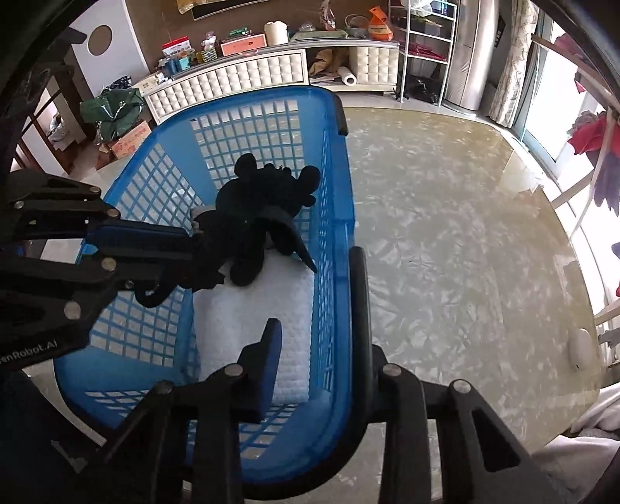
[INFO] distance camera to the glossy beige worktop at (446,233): 24.9cm.
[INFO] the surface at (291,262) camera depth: 21.3cm.
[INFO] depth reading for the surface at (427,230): 25.3cm.
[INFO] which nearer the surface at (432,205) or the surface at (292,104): The surface at (292,104).
